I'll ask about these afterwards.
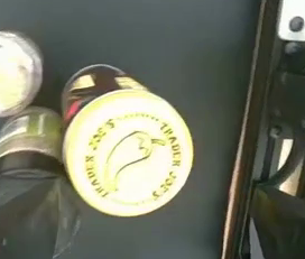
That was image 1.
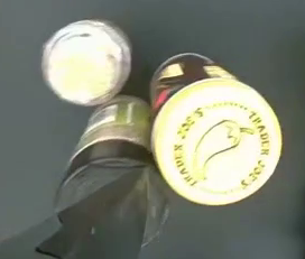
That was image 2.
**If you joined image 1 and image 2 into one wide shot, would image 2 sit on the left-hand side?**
yes

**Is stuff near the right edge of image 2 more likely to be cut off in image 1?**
no

